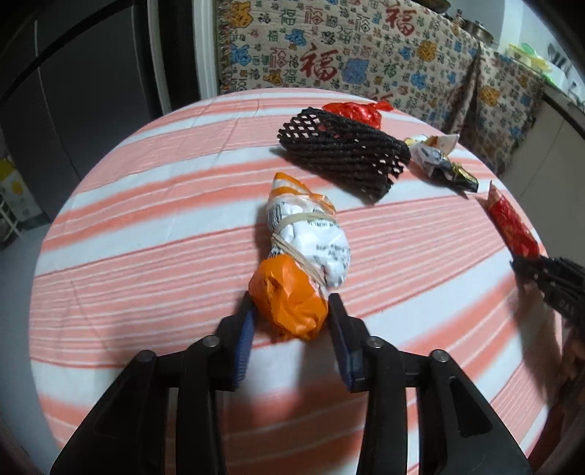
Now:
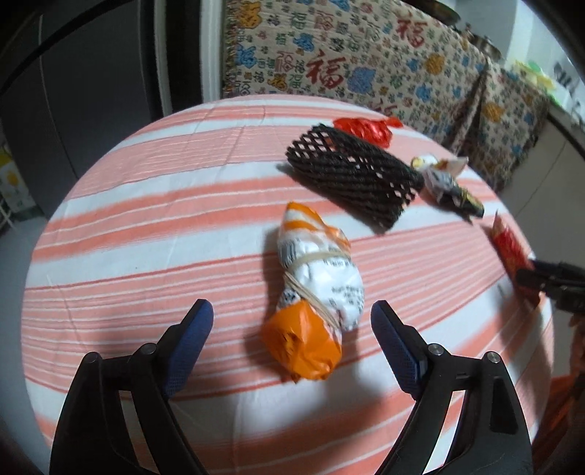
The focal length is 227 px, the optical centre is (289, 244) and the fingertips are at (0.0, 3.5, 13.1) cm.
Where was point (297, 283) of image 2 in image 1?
[283, 241]
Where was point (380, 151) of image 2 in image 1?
[365, 126]
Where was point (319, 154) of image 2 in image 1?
[308, 133]
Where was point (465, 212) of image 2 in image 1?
[459, 187]
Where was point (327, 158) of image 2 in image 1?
[316, 136]
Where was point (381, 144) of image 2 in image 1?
[371, 125]
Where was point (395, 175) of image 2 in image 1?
[378, 146]
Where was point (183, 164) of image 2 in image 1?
[181, 154]
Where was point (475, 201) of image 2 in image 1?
[469, 175]
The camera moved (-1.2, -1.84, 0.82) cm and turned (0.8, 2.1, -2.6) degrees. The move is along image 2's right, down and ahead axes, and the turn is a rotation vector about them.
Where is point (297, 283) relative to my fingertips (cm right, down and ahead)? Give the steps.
Same point in image 1: (283, 241)
Lens distortion: small
With the camera's turn undone = (283, 241) rotated by (-0.8, -2.1, 2.6) degrees = (275, 244)
Shift in y = 244 − 283 = -39 px
Pixels from centre = 244 − 244 = 0 px
Depth = (focal length × move down − pixels from centre × move ahead) ÷ shift = (227 × (-1.84) − 0 × 0.82) ÷ (-39) = (-417.68 − 0) ÷ (-39) = -417.68 ÷ (-39) = 10.7 cm
Right of the camera = (x − centre x) × depth ÷ focal length = (297 − 289) × 10.7 ÷ 227 = 0.4 cm
Down from the camera = (y − centre y) × depth ÷ focal length = (283 − 244) × 10.7 ÷ 227 = 1.8 cm
Offset = (right, down, depth) − fingertips = (0.4, 1.8, 10.7) − (0.0, 3.5, 13.1) = (0.4, -1.7, -2.4) cm
Between the fingers? no
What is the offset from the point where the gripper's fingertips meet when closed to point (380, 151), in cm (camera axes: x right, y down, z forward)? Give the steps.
Same point in image 1: (365, 126)
Lens distortion: large, but it has little effect on this depth
With the camera's turn undone = (365, 126) rotated by (-0.8, -2.1, 2.6) degrees = (360, 135)
Shift in x = 360 − 380 = -20 px
Pixels from centre = 360 − 289 = 71 px
Depth = (focal length × move right − pixels from centre × move ahead) ÷ shift = (227 × (-1.2) − 71 × 0.82) ÷ (-20) = (-272.4 − 58.22) ÷ (-20) = -330.62 ÷ (-20) = 16.5 cm
Right of the camera ≈ 7.5 cm
Down from the camera ≈ -7.7 cm
Offset = (right, down, depth) − fingertips = (7.5, -7.7, 16.5) − (0.0, 3.5, 13.1) = (7.5, -11.2, 3.4) cm
Between the fingers? no
